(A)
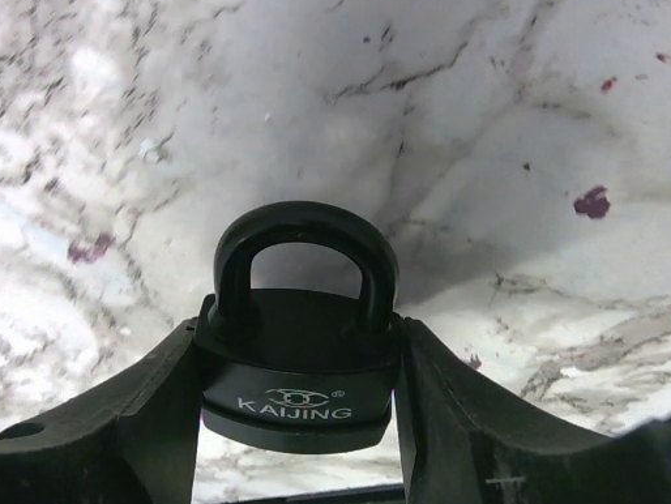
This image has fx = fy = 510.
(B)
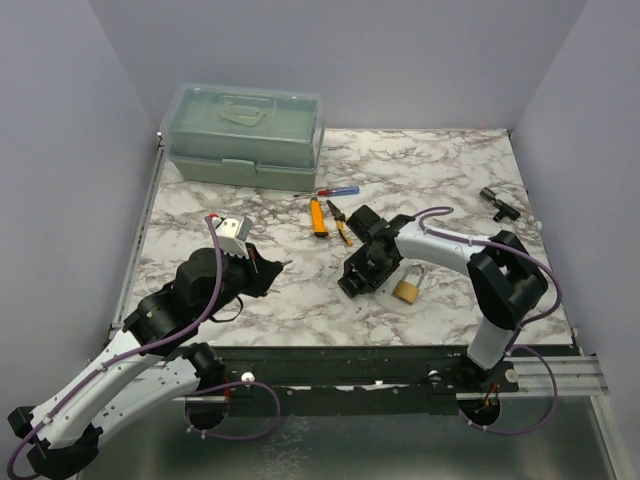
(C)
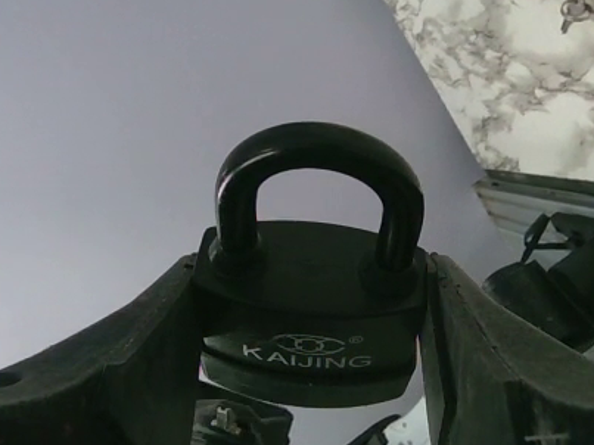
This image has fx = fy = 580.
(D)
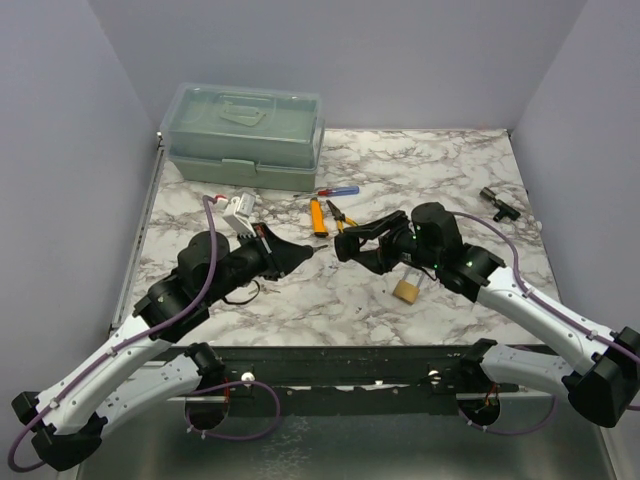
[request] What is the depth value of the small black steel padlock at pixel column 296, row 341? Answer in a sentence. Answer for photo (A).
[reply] I'd estimate 5.0 in.
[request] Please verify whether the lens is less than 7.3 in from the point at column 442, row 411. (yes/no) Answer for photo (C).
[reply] yes
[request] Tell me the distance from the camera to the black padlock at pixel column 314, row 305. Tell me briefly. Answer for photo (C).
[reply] About 4.9 in from the camera.
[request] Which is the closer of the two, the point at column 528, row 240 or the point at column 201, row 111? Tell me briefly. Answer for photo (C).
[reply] Looks like the point at column 528, row 240.
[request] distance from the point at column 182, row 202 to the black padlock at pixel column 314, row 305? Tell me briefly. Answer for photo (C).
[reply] Straight line: 24.6 in.
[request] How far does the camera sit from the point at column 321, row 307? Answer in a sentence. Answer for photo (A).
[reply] It's 5.4 in away.
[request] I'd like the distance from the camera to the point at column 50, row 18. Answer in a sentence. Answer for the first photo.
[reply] It's roughly 4.1 in from the lens.
